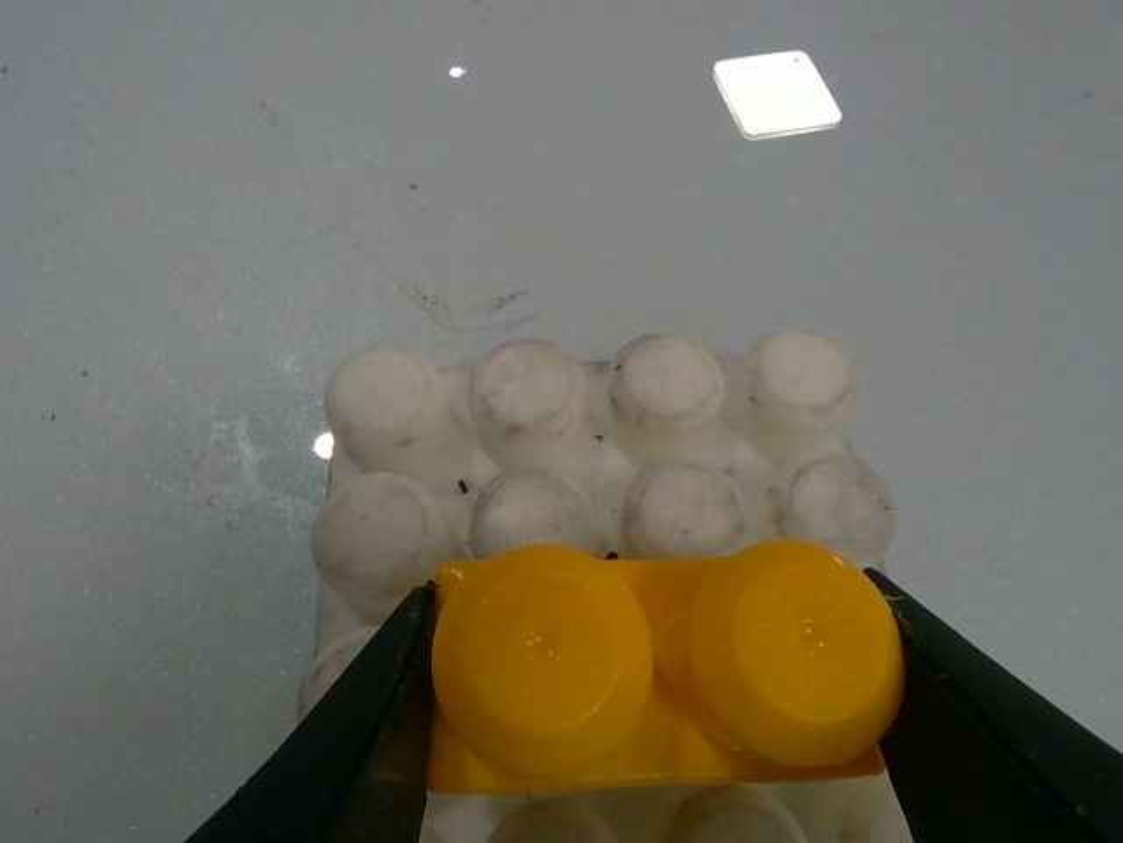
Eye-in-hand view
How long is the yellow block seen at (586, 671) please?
Probably 5.4 cm.
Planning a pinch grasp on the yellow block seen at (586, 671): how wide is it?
roughly 2.7 cm
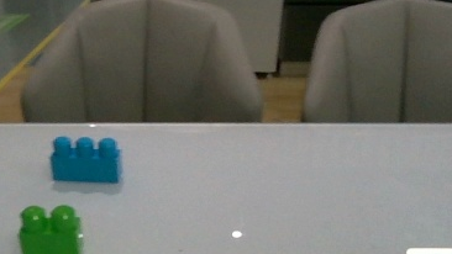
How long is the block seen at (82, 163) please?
Probably 9.6 cm.
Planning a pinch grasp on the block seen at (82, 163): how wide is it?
roughly 6.2 cm
